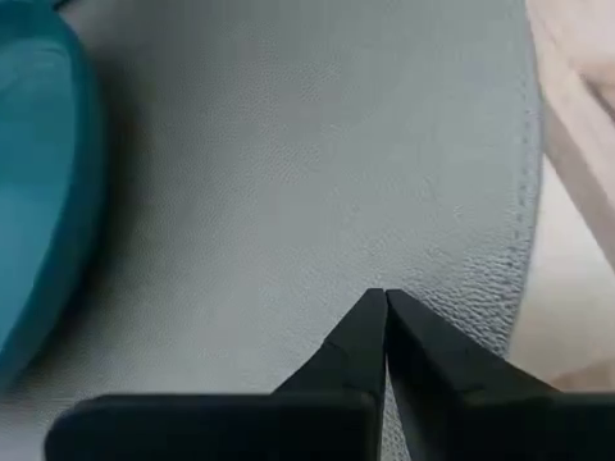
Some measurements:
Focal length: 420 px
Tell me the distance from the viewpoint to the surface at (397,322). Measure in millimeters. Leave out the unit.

84

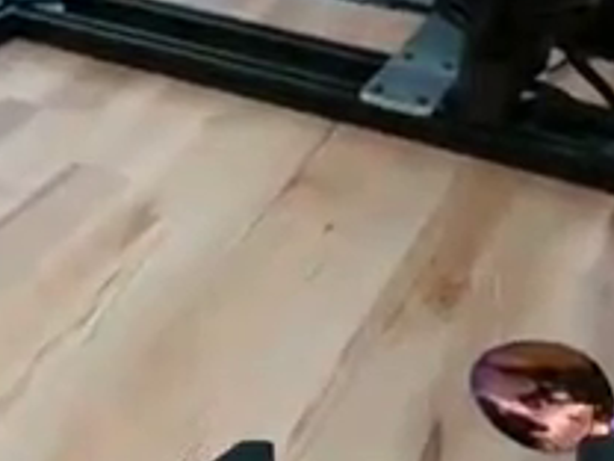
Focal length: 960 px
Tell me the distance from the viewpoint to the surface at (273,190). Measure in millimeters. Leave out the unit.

590

